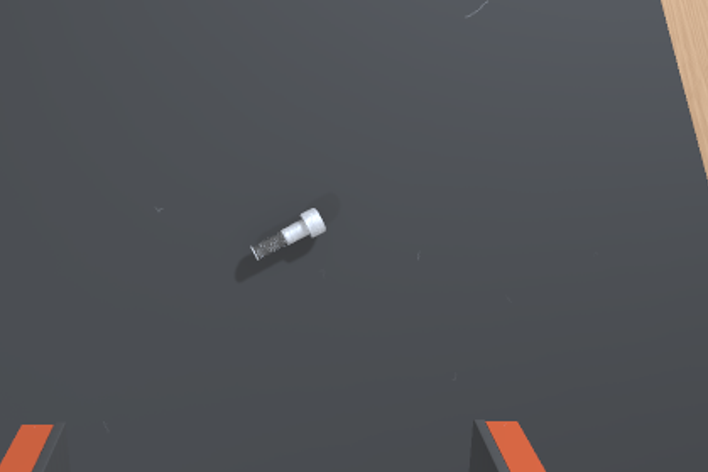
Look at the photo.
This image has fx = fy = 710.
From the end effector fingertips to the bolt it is 7.3 inches.
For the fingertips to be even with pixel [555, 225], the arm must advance 8.0 inches.
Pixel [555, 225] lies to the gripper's right.
